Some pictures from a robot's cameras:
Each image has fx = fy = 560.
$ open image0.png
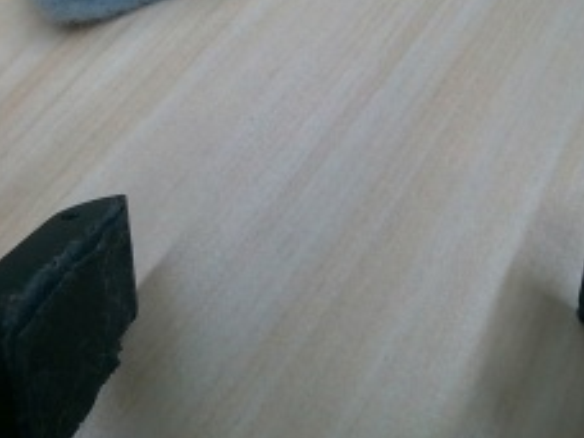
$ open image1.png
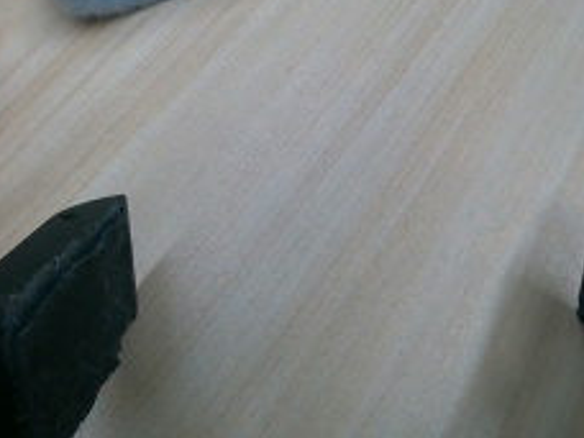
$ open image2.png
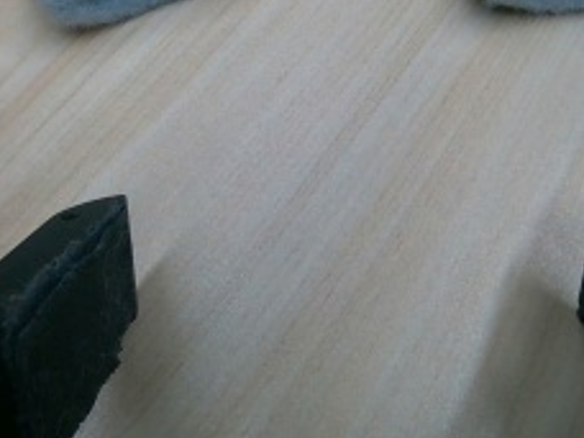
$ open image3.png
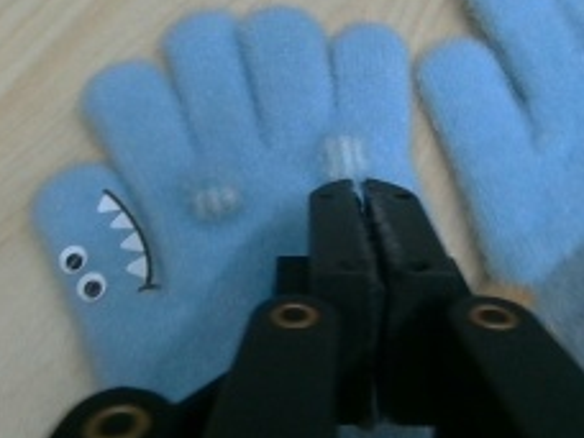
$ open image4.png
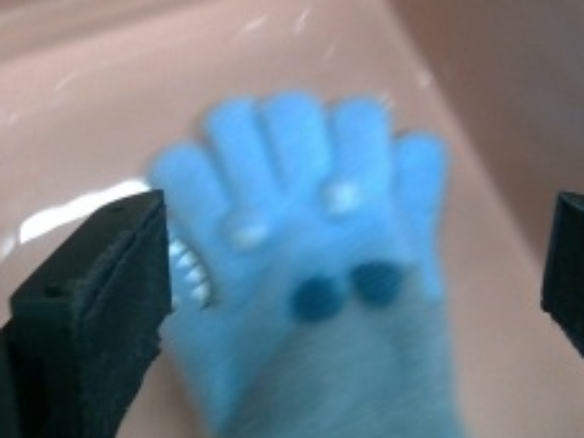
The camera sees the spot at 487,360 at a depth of 18.4 cm.
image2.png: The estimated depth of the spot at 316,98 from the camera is 12.4 cm.
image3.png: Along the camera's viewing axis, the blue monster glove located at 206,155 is 10.9 cm out.
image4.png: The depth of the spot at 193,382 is 16.2 cm.
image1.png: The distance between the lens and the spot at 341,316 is 10.3 cm.
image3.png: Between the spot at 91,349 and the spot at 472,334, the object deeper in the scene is the spot at 91,349.
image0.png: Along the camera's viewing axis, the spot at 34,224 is 11.2 cm out.
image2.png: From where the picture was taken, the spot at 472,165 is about 11.6 cm away.
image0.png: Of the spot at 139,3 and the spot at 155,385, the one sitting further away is the spot at 139,3.
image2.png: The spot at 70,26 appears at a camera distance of 13.5 cm.
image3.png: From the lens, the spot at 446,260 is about 8.0 cm away.
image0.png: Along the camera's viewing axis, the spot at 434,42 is 13.0 cm out.
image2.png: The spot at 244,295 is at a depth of 10.5 cm.
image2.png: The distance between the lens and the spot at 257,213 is 11.2 cm.
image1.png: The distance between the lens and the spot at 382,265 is 10.7 cm.
